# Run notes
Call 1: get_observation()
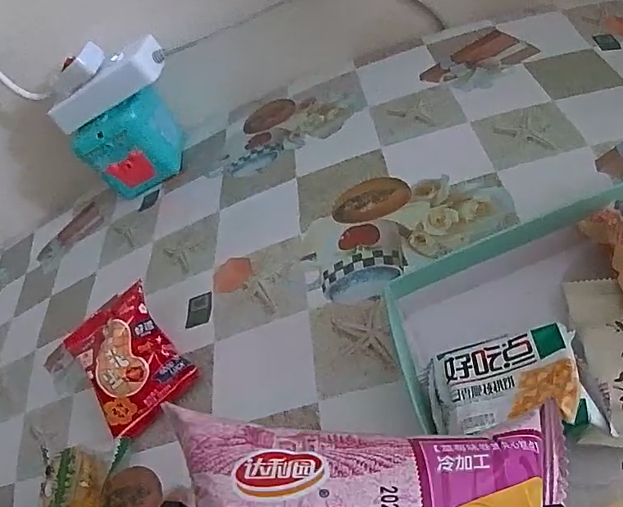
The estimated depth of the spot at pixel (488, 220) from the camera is 28cm.
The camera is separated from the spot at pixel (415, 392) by 21cm.
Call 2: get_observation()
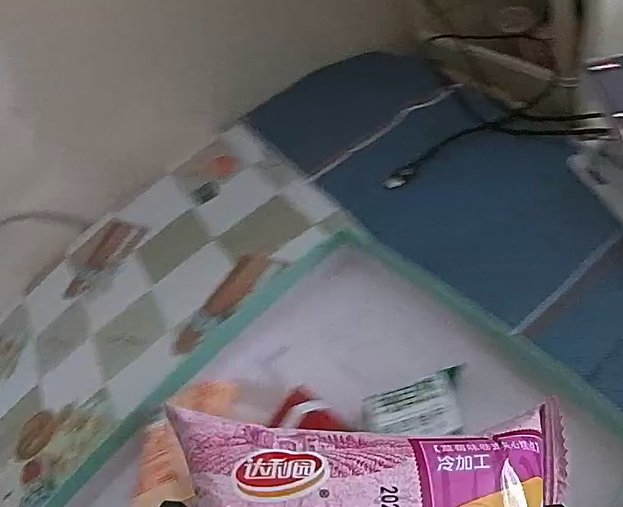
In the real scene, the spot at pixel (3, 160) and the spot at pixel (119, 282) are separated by 18cm, point to point.
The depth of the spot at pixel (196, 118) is 52cm.
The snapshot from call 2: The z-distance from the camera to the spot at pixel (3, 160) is 43cm.
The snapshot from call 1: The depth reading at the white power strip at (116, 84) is 39cm.
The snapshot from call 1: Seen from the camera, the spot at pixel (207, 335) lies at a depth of 31cm.
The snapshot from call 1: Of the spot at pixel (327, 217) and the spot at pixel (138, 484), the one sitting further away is the spot at pixel (327, 217).
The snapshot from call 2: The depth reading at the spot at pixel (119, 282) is 42cm.
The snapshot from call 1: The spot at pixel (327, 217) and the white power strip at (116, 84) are 22cm apart.
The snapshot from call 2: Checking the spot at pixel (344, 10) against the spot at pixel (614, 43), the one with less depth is the spot at pixel (614, 43).
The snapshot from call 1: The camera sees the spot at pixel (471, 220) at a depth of 29cm.
